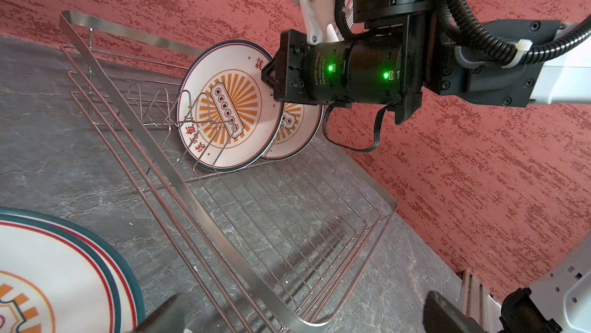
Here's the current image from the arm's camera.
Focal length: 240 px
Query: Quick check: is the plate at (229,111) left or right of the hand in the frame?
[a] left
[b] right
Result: [a] left
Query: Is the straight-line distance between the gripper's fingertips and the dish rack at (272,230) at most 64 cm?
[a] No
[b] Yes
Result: [b] Yes
